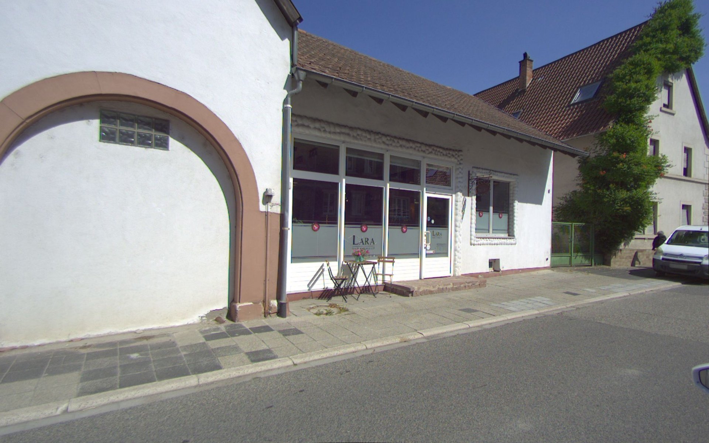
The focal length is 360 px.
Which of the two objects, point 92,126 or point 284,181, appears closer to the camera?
point 92,126

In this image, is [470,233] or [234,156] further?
[470,233]

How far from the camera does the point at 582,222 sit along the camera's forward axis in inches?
576

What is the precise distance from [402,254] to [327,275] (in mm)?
2110

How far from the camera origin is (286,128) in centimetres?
588

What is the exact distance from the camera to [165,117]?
5083mm

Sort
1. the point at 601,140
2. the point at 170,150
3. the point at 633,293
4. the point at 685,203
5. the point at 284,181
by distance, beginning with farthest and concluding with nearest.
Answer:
the point at 685,203 > the point at 601,140 > the point at 633,293 > the point at 284,181 > the point at 170,150

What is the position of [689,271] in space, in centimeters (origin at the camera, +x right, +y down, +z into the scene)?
(1023, 140, 1118)

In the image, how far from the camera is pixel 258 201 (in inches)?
223

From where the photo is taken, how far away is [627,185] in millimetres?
14178

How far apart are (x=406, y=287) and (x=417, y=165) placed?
307cm

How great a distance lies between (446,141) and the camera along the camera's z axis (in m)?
9.76

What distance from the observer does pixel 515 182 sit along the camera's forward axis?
38.6 ft

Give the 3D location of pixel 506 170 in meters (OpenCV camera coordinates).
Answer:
(4.67, -1.62, 11.39)

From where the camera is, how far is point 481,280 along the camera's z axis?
931cm

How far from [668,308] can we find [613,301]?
0.89m

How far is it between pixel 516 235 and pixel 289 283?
8.18 metres

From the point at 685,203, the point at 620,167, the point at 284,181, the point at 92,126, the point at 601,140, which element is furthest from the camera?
the point at 685,203

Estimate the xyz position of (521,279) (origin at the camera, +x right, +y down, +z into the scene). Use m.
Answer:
(4.59, 1.49, 10.18)

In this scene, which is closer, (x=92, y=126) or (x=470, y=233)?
(x=92, y=126)

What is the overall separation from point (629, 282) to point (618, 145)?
21.7ft

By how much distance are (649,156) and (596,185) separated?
83.1 inches

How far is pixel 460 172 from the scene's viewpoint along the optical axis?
1015 centimetres
